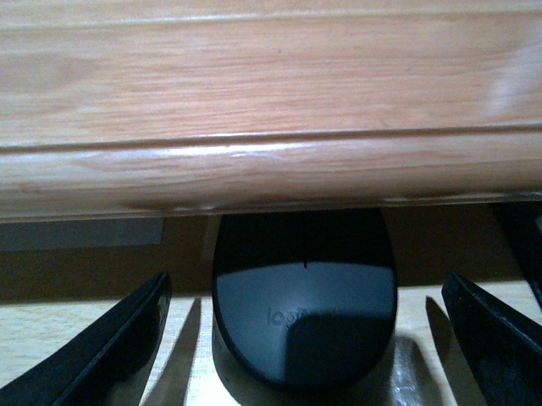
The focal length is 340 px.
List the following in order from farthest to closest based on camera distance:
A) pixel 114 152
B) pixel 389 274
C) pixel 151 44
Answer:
pixel 389 274, pixel 151 44, pixel 114 152

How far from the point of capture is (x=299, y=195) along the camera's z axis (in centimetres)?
6.6

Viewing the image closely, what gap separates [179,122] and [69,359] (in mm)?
50

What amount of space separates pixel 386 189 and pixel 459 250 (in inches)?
3.53

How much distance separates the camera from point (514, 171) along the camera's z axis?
6.4 cm

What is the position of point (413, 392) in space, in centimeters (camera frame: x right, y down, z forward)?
(4.6, 6.1, 10.9)

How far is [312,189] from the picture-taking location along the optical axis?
65 millimetres

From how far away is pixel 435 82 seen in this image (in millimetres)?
71

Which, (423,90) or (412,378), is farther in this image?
(412,378)

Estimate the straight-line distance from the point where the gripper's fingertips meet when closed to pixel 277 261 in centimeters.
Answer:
0.9

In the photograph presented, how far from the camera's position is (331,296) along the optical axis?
9.7cm

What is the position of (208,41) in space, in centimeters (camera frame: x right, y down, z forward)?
(-1.5, -4.1, 8.3)

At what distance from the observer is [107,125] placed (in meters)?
0.07

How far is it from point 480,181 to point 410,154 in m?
0.02

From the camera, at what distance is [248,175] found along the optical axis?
63 millimetres

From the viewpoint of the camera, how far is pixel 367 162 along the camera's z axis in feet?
0.20

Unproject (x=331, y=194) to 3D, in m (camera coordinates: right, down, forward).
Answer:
(0.012, -0.002, 0.066)

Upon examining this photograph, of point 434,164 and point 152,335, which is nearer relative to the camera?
point 434,164

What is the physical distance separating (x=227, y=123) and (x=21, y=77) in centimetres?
5.2

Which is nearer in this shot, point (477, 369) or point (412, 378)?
point (477, 369)

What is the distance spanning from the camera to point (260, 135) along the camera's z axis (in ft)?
0.21

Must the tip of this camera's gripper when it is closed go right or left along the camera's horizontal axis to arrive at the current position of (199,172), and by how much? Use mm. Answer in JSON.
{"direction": "left", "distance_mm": 21}

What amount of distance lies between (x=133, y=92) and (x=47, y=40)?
0.119 ft

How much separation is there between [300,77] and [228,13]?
35 millimetres

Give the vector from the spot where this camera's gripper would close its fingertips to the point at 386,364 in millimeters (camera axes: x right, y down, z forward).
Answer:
(31, 31, 13)

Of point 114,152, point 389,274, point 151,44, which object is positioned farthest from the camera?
point 389,274

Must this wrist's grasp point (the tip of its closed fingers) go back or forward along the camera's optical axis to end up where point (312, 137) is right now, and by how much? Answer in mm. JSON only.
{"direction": "back", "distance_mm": 38}
